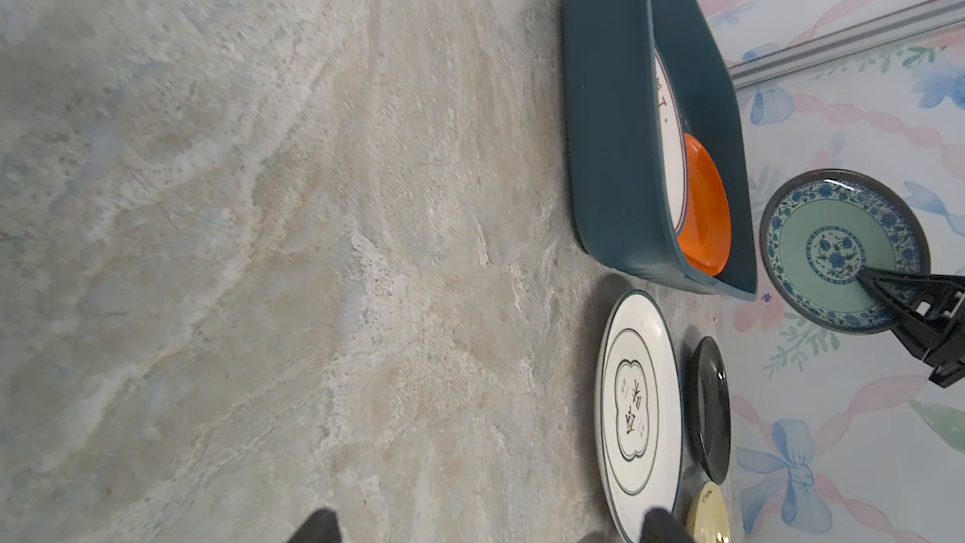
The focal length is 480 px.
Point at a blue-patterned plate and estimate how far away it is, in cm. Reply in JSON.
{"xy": [839, 226], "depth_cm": 46.2}
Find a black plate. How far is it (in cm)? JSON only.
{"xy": [705, 381], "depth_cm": 55.4}
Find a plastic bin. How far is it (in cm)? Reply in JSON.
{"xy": [633, 11], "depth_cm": 30.4}
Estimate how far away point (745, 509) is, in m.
0.719
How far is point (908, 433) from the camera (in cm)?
62.6
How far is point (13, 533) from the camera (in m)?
0.103
